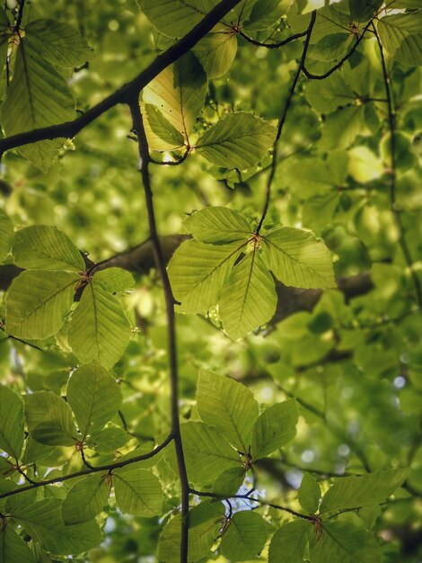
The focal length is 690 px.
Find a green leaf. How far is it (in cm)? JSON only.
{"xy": [56, 529], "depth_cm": 53.0}
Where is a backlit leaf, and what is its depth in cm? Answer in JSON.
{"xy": [247, 297], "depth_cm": 53.2}
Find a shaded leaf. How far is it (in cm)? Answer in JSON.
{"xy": [99, 326], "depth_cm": 53.3}
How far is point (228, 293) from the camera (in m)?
0.534
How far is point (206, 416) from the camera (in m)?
0.518
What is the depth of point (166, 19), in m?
0.483
